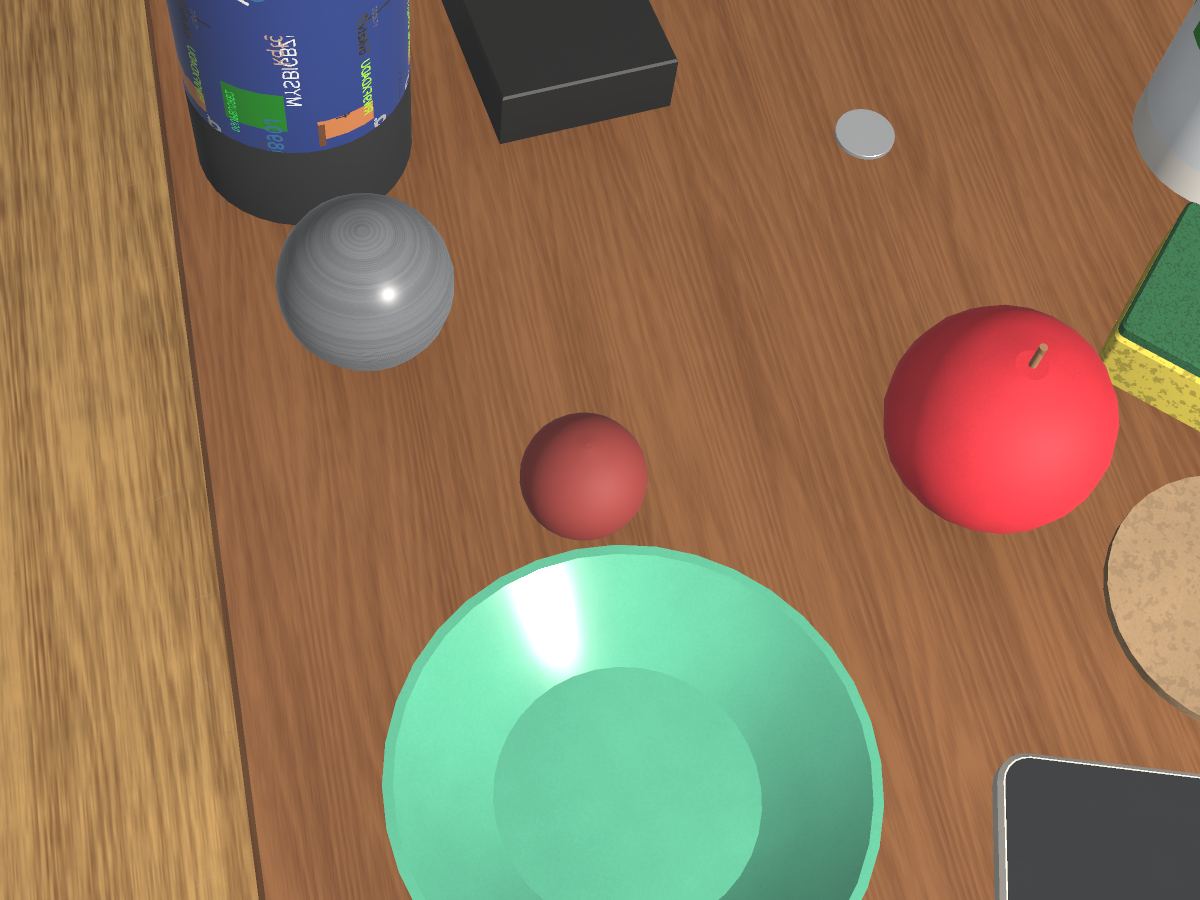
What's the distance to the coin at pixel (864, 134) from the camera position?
60.6 cm
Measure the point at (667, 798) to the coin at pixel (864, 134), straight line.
26.5 cm
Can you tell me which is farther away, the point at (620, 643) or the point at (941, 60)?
the point at (941, 60)
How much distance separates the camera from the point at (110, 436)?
133.8 cm
